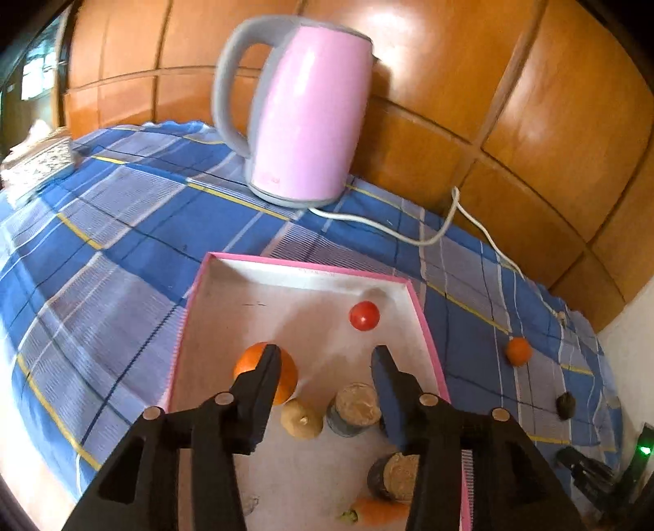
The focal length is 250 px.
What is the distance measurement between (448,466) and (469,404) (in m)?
0.203

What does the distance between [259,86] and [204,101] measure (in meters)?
0.356

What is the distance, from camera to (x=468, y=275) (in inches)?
13.44

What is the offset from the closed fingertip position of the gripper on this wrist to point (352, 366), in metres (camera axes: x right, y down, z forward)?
(0.022, 0.030, 0.060)

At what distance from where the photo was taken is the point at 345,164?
0.995 ft

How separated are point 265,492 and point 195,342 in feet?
0.379

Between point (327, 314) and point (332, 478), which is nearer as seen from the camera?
point (332, 478)

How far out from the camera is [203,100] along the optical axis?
1.364ft

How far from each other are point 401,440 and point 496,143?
485mm

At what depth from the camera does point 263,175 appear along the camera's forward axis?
285 millimetres

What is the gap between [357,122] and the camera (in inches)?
10.30

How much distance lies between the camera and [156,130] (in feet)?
1.382

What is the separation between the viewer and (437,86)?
292 millimetres

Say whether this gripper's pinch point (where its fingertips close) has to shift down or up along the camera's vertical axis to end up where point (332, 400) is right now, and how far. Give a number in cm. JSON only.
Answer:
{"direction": "down", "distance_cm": 4.3}

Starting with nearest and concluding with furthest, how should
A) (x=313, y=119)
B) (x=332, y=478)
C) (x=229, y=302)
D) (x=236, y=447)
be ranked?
(x=236, y=447)
(x=332, y=478)
(x=229, y=302)
(x=313, y=119)

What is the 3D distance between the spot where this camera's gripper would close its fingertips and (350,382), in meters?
0.067

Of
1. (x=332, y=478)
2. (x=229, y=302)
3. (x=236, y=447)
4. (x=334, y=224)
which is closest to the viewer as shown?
(x=236, y=447)

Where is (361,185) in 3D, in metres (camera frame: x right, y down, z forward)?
(0.064, -0.172, 0.408)

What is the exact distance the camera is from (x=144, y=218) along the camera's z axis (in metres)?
0.239

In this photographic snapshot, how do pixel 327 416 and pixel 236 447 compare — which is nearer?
pixel 236 447

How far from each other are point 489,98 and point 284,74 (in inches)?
13.64

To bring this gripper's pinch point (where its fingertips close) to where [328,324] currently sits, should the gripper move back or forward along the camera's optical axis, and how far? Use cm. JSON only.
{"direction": "forward", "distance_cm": 8.0}

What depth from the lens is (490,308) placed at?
31.2cm

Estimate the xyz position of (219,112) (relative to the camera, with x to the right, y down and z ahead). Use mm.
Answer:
(-117, -191, 212)

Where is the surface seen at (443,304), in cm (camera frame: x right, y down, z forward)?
(14.2, 2.3, 27.8)

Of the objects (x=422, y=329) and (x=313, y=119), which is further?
(x=313, y=119)

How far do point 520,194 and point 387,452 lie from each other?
1.624ft
